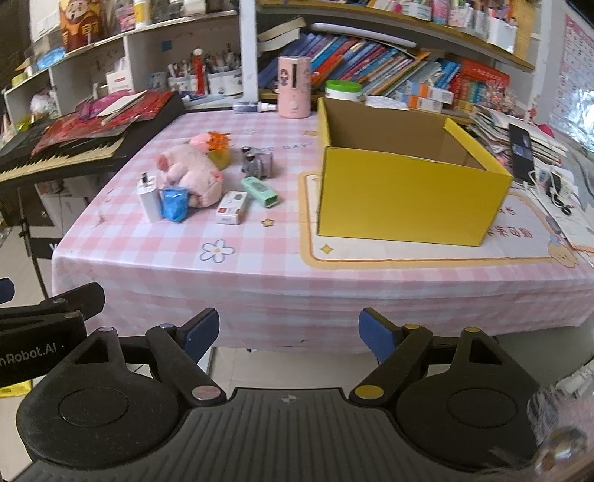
Operator: Could you check if the spot at x=381, y=26 is closer to the camera than 49 centimeters?
Options: No | Yes
Robot: No
Operator: Please tell me the depth of the spot at x=178, y=201 as seen from the camera.
Options: 352.4 centimeters | 75.3 centimeters | 34.8 centimeters | 162.9 centimeters
Robot: 34.8 centimeters
Operator: The spot at x=147, y=73 is how far from the camera?
Options: 78.1 centimeters | 51.1 centimeters | 119.2 centimeters
Robot: 78.1 centimeters
Operator: is the spot at x=145, y=288 nearer to camera compared to the spot at x=333, y=141
Options: Yes | No
Robot: Yes
Operator: Order the spot at x=411, y=332 and the spot at x=410, y=321 by distance to the camera: which is closest?
Options: the spot at x=410, y=321 | the spot at x=411, y=332
Robot: the spot at x=411, y=332
Operator: Can you measure the spot at x=410, y=321 to the spot at x=147, y=73?
Options: 236.2 centimeters | 109.4 centimeters
Robot: 109.4 centimeters
Operator: How far does the spot at x=178, y=201 sit from the spot at x=333, y=141?
Options: 10.7 centimeters | 6.6 centimeters | 17.6 centimeters | 28.9 centimeters
Robot: 28.9 centimeters
